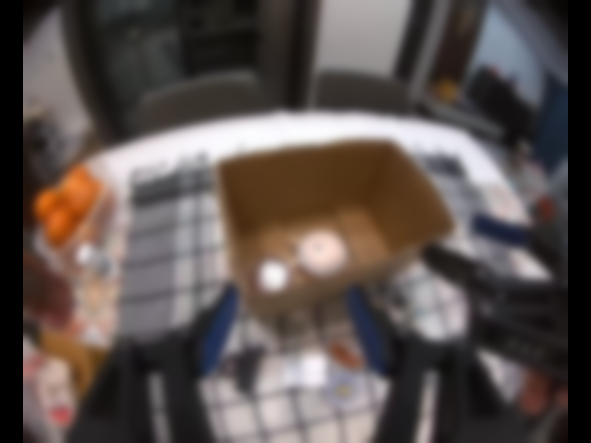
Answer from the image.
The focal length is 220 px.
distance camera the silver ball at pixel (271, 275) 10.3 in
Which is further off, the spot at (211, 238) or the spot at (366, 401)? the spot at (211, 238)
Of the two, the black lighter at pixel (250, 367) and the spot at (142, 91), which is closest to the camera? the black lighter at pixel (250, 367)
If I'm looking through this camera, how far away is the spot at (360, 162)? 11.1 in
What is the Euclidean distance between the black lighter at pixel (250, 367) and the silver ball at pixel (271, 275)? 4.7 in
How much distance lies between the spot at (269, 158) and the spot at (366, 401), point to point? 13.3 in
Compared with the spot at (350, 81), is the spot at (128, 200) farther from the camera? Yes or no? no
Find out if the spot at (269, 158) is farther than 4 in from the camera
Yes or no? yes
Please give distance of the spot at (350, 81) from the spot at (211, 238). 23.9 in
